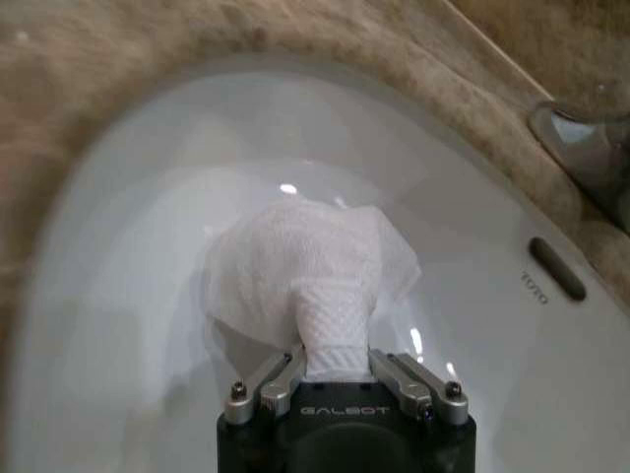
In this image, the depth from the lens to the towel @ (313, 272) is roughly 0.176 m.
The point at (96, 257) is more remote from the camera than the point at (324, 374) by 0.041 m.
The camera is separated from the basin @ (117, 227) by 0.205 m.
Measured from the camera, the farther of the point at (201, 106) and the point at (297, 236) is the point at (201, 106).
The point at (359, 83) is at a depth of 0.239 m.
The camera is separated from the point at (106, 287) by 0.191 m.
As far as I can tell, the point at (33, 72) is 0.172 m from the camera.
